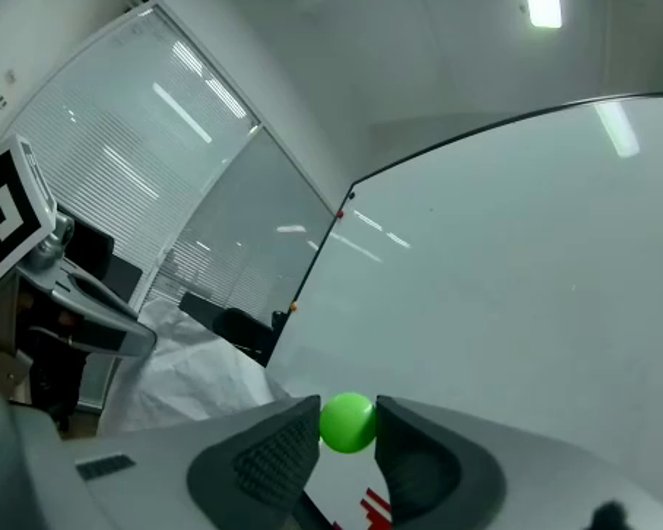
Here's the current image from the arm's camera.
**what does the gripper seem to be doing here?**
It looks to be gripping a round green object and holding it up near a large white panel, though where it's going isn't clear.

**Is the small green ball located at (348,422) in excess of 0.04 meters from the lens?**
Yes

**Camera-to-point at (291,273) range?**
The depth is 2.063 meters.

**What's the camera depth reading for the point at (336,262)?**
It's roughly 0.626 meters from the lens.

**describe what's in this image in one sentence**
A tilted wide-angle view from a gripper holding a bright green ball between its dark fingers, with a big whiteboard-like panel on the right, and windows with blinds, crumpled white sheeting and some equipment on the left.

**Compute the depth of the point at (351,370) in camera coordinates.**
Estimated at 0.367 meters.

